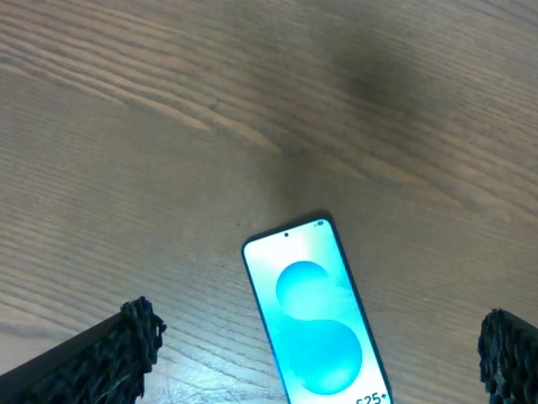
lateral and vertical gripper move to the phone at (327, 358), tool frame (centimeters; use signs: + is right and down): 0.7, 15.5
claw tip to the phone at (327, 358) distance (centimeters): 19.9
